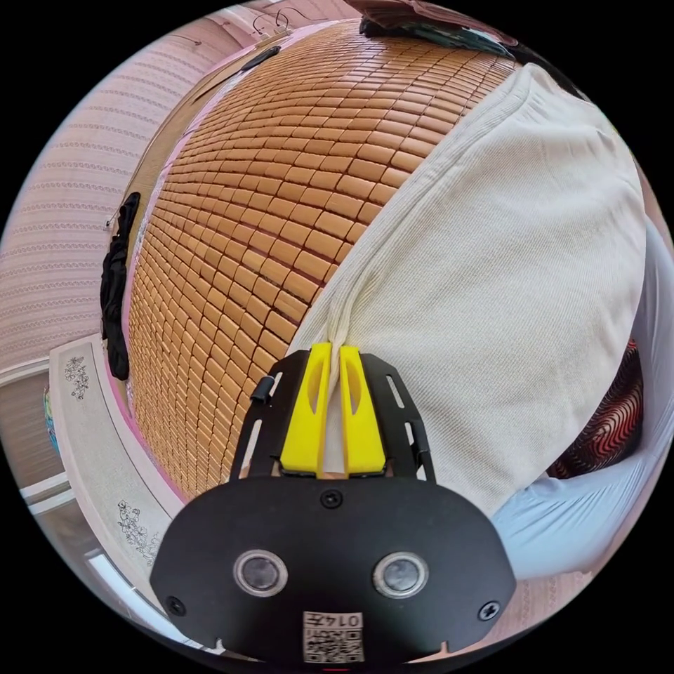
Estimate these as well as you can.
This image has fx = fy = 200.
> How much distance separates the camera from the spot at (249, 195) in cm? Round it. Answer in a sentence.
From the viewpoint of this photo, the spot at (249, 195) is 25 cm away.
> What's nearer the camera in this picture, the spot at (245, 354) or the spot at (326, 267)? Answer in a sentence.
The nearer to the camera, of the spot at (245, 354) and the spot at (326, 267), is the spot at (326, 267).
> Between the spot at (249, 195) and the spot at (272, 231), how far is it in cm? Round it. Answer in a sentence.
Measured in 3D, the distance from the spot at (272, 231) to the spot at (249, 195) is 10 cm.
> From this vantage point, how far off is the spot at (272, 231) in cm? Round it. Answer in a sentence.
The estimated depth of the spot at (272, 231) from the camera is 25 cm.
